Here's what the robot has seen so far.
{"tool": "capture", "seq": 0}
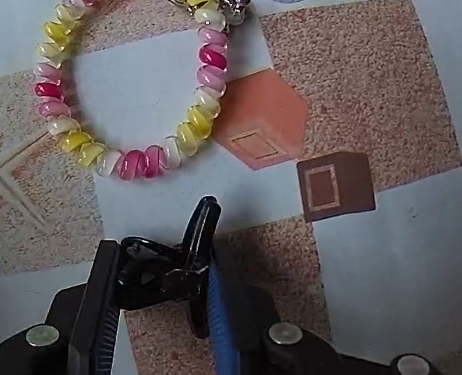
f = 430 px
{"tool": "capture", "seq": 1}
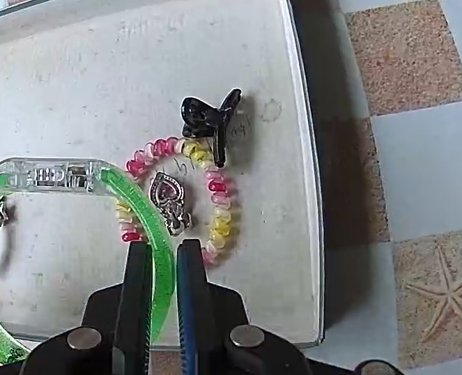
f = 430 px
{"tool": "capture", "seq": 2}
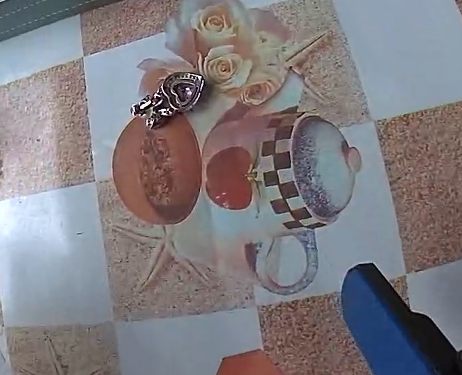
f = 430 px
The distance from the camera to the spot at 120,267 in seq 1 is 8.9in.
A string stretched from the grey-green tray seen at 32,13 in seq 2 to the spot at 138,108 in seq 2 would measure 3.4in.
